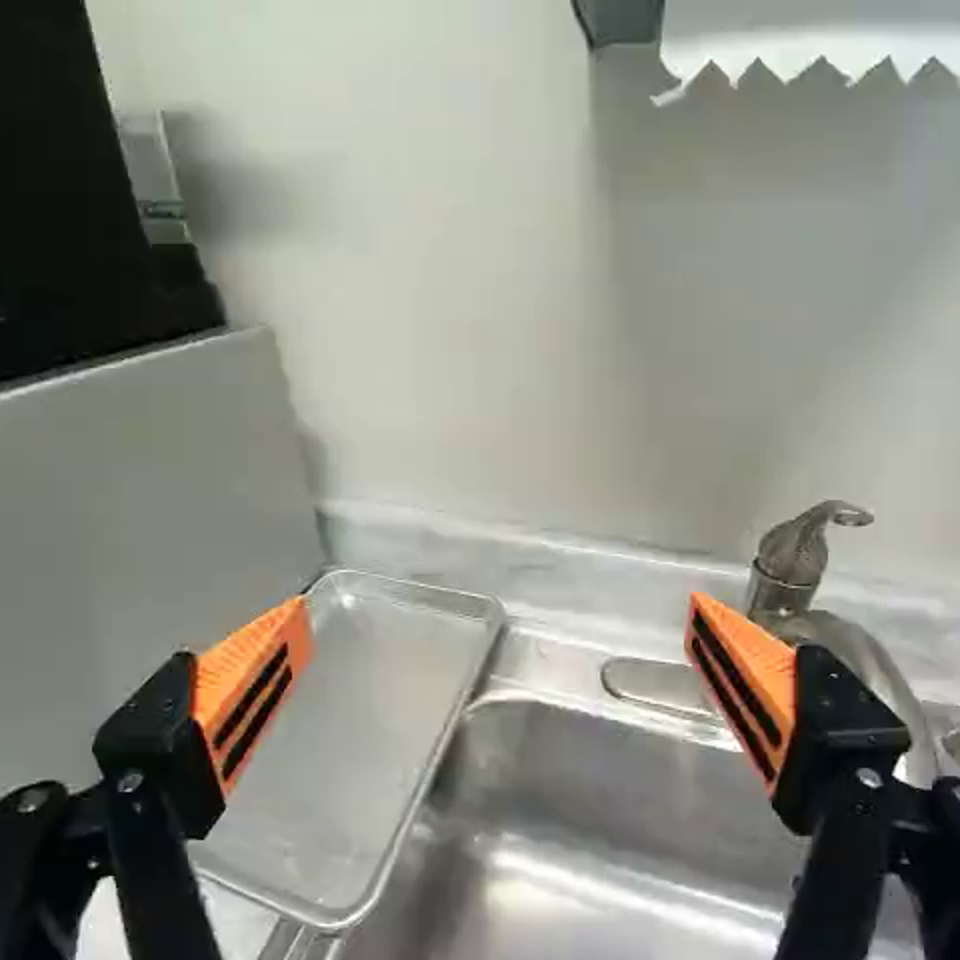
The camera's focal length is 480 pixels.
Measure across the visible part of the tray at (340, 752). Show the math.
Actual span ≈ 32.6 cm
Edges: (272, 907), (415, 584)
Span in pixels = √((415 - 272)² + (907 - 584)²) = 353 px
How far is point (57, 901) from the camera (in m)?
0.096
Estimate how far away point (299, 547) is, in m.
0.546
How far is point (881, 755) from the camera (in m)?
0.106
